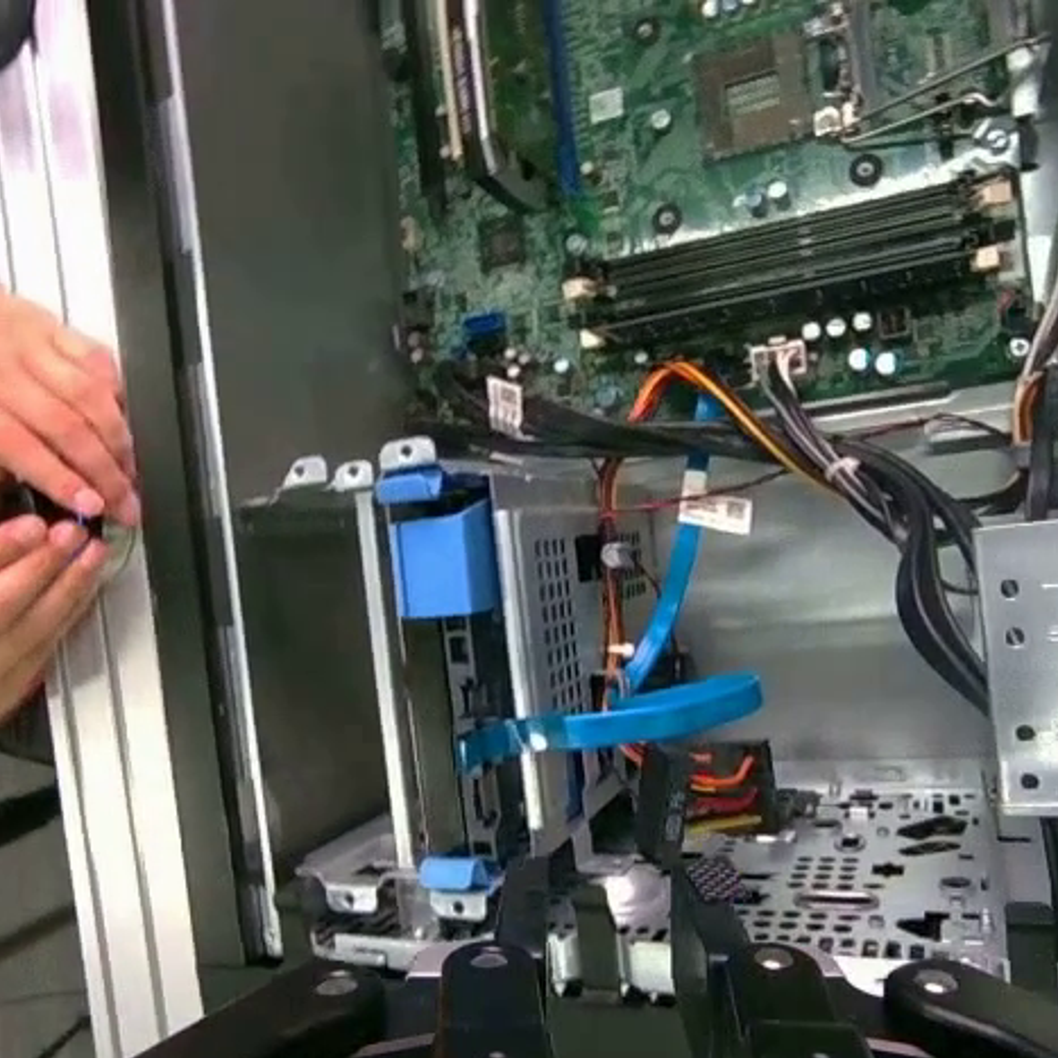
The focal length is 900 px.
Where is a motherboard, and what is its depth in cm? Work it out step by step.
Location: (735, 186)
Endpoints: (404, 207), (1018, 207)
Apparent size = 1018 - 404 = 614 px
Physical size: about 24.7 cm
Distance = focal length * physical size / apparent size = 900 * 24.7 / 614 = 36.2 cm
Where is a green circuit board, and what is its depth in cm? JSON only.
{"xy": [649, 84], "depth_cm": 35.5}
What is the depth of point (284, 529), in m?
0.31
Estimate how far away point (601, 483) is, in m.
0.31
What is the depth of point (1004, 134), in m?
0.31
